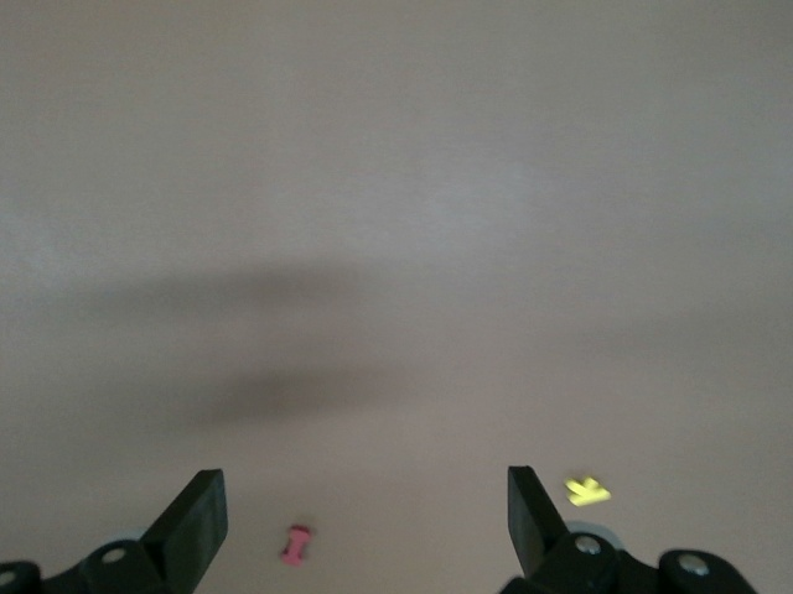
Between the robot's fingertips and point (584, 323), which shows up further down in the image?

In the image, the robot's fingertips appear further down.

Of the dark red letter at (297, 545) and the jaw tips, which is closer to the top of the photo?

The jaw tips are closer to the top edge than the dark red letter at (297, 545).

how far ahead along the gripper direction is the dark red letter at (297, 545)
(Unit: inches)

Approx. 8.5 inches.

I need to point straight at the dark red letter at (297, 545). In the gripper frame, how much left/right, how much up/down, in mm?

The gripper should go 72 millimetres left and 172 millimetres down.

